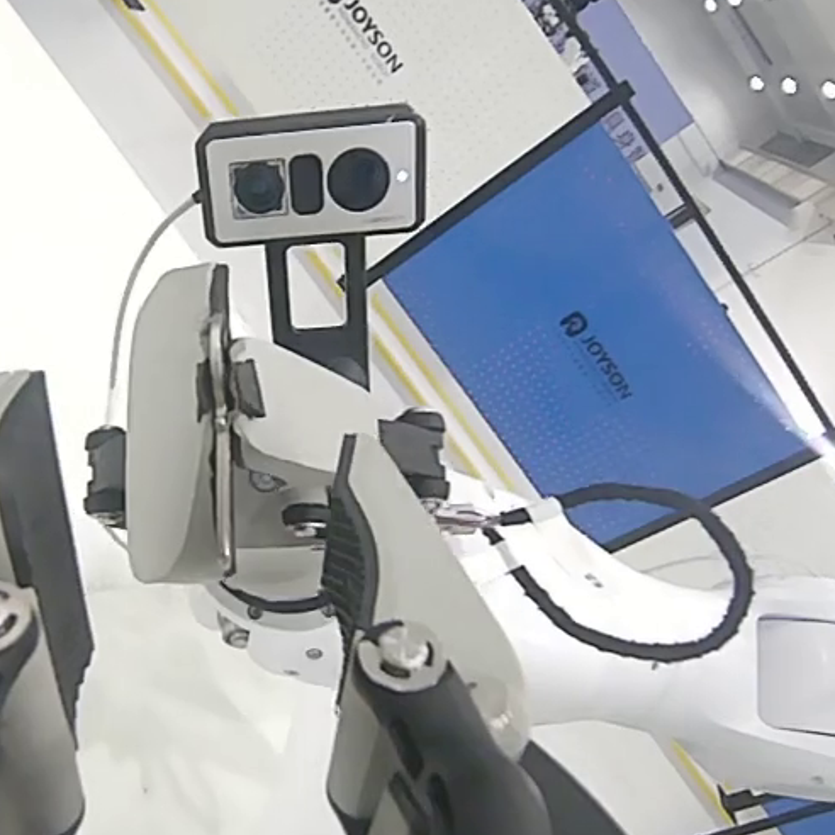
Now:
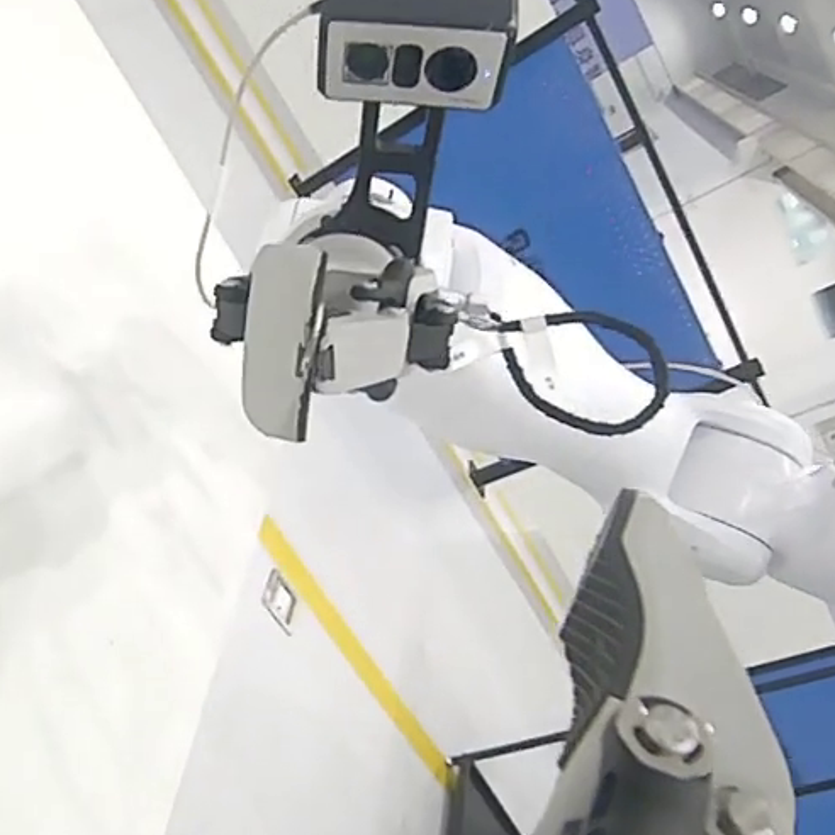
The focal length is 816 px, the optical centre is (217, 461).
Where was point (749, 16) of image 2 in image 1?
[789, 86]
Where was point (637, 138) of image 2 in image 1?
[687, 213]
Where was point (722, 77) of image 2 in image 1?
[768, 147]
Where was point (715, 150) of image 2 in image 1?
[771, 218]
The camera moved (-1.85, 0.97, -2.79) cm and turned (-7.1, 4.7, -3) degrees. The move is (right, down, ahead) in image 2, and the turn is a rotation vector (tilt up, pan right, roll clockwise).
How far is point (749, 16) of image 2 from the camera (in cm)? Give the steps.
Same point in image 1: (789, 86)
Lens distortion: too large to triangulate
Estimated depth ≈ 556.5 cm
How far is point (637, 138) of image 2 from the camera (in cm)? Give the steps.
Same point in image 1: (687, 213)
Lens distortion: too large to triangulate
Estimated depth ≈ 294.5 cm
